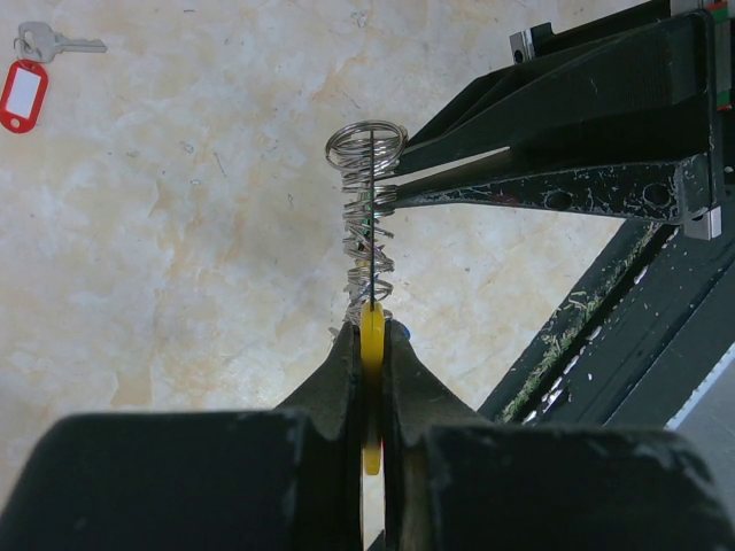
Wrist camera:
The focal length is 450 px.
**Question:** Next: the spot at <218, 208> or the spot at <712, 242>, which is closer to the camera?
**Answer:** the spot at <218, 208>

**Question:** How far from the camera would you say the spot at <695, 261> is?
**Answer:** 15.1in

**Question:** Distance from camera: which is greater, the spot at <141, 241> or the spot at <551, 318>?
**Answer:** the spot at <551, 318>

**Question:** Work out how far the spot at <695, 261> is from the spot at <551, 318>.
**Answer:** 5.2in

**Question:** How far into the scene is the spot at <280, 249>, counting from the camera?
**Answer:** 13.4in

**Question:** Determine the distance from the spot at <712, 242> to the spot at <280, 249>.
**Answer:** 14.4in

